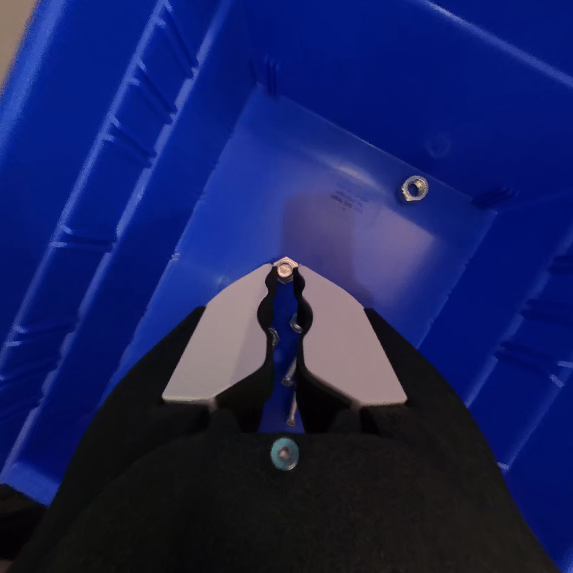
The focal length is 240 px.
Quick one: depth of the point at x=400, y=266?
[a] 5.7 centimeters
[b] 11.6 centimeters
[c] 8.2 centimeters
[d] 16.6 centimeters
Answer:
d
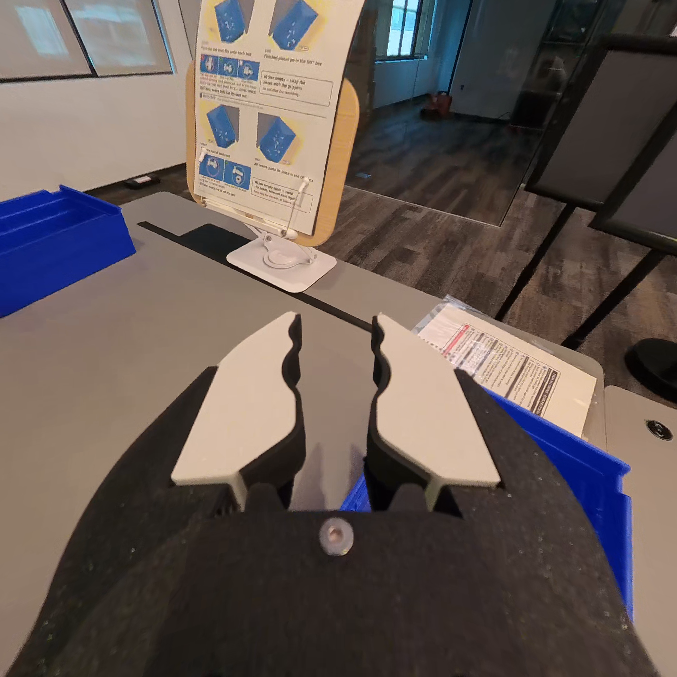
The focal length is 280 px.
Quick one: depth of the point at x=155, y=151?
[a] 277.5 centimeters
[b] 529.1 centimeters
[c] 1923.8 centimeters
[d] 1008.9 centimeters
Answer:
a
